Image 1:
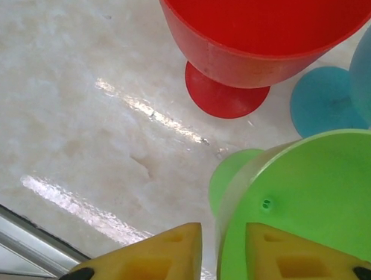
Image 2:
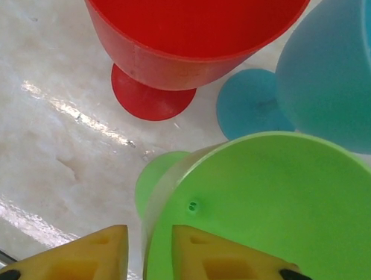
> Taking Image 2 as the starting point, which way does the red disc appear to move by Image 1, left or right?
right
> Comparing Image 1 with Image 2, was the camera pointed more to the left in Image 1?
yes
